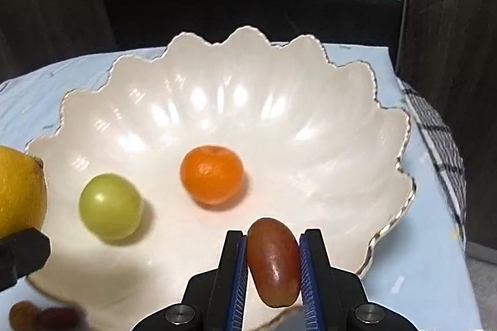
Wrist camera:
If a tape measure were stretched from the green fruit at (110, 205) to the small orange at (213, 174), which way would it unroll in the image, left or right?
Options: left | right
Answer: right
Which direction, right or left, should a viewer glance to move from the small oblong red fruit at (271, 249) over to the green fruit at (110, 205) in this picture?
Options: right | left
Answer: left
